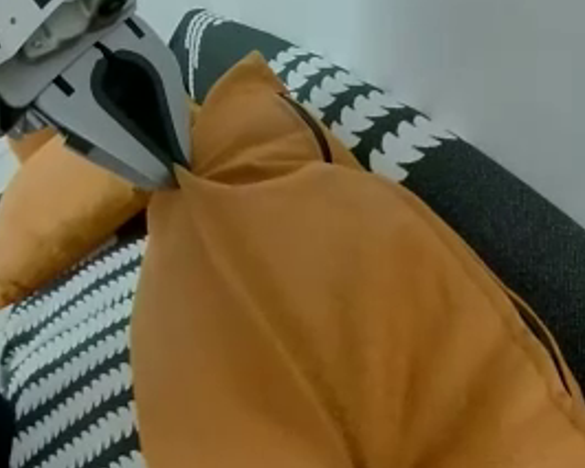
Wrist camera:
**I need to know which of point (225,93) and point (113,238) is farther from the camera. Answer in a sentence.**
From the camera's viewpoint, the farther of point (225,93) and point (113,238) is point (113,238).

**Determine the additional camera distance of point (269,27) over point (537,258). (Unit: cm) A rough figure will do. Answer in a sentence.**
Measured from the camera, point (269,27) sits behind point (537,258) by 34 cm.

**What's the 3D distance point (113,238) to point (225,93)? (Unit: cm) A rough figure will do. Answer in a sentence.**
The distance separating point (113,238) and point (225,93) is roughly 40 cm.

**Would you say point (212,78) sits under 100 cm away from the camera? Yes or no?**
yes

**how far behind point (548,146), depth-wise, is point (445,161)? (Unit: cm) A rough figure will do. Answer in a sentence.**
From the viewpoint, point (445,161) is farther than point (548,146) by approximately 6 cm.

